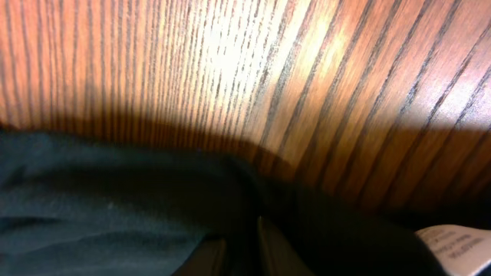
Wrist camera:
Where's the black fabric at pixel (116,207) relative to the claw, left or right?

left

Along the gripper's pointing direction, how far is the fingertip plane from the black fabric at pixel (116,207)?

0.8 inches

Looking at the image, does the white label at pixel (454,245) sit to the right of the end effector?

yes

